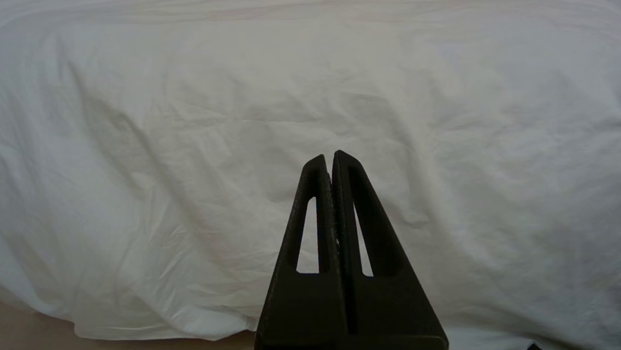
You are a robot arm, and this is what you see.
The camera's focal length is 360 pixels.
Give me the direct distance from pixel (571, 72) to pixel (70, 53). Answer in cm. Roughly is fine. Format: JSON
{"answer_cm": 62}
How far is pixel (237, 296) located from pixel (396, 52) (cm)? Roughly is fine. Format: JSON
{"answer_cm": 37}
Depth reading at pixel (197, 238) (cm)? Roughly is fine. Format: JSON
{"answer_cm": 46}
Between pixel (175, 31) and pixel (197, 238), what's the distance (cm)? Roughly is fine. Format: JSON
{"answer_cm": 27}
